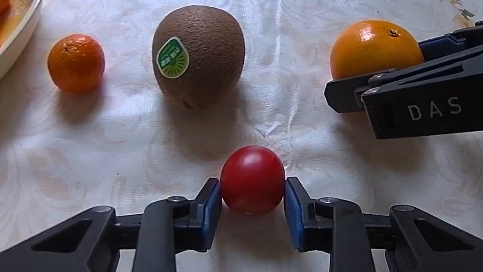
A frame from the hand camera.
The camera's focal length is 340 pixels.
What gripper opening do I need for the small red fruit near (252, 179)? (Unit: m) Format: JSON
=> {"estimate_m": 0.028}
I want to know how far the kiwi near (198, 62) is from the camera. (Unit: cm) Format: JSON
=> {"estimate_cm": 16.6}
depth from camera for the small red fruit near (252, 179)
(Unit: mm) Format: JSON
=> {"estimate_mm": 136}
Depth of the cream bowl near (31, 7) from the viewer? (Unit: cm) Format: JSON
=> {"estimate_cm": 17.7}
